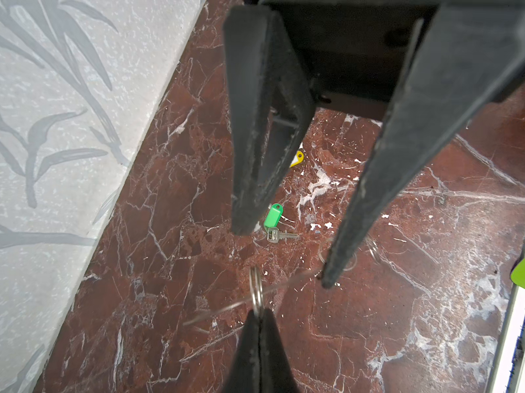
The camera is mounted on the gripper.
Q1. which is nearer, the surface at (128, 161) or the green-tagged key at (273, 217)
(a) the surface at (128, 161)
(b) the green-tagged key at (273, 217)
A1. b

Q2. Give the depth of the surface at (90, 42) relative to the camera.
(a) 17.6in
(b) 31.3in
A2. a

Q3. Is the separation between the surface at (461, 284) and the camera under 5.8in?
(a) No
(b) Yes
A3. a

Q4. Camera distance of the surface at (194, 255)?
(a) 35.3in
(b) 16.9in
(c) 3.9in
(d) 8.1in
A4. b

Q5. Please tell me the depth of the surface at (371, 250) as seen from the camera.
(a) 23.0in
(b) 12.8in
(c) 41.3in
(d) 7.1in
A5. b

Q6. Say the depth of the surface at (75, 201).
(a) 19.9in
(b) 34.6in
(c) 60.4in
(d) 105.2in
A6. a

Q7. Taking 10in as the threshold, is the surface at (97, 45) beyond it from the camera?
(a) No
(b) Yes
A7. b

